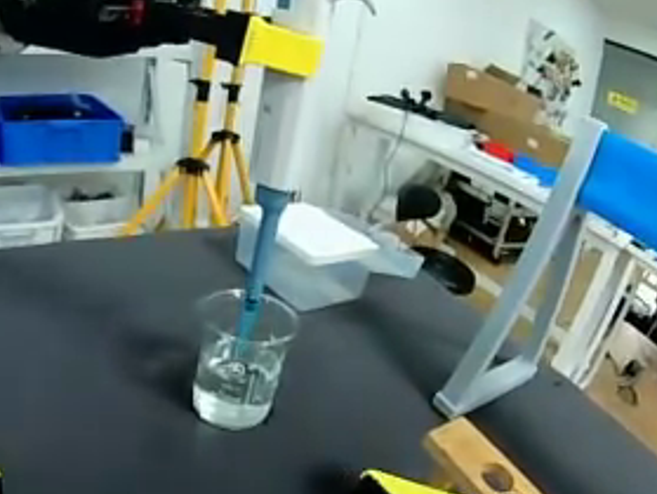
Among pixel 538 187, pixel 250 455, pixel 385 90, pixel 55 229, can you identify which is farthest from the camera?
pixel 385 90

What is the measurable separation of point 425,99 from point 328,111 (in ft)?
2.098

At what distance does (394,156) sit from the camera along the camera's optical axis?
10.418 feet

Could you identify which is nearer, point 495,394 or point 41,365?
point 41,365

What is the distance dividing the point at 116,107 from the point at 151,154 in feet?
1.626

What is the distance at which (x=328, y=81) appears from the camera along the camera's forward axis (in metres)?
2.741

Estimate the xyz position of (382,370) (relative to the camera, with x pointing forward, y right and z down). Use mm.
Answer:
(452, 53, 112)

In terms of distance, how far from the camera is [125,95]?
2024 millimetres

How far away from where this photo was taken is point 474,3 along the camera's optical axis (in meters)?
3.297

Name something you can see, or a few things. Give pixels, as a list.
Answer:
- beaker (241, 358)

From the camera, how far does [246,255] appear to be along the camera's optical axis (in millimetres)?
560

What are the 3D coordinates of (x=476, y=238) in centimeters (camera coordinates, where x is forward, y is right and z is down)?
(346.1, 107.2, -7.7)

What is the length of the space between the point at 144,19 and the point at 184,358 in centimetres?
26.9

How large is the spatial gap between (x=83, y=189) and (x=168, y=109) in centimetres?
52.7

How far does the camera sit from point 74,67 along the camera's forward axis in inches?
71.91

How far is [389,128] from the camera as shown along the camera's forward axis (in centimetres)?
237.5

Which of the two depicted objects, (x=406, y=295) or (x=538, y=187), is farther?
(x=538, y=187)

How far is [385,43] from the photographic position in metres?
2.902
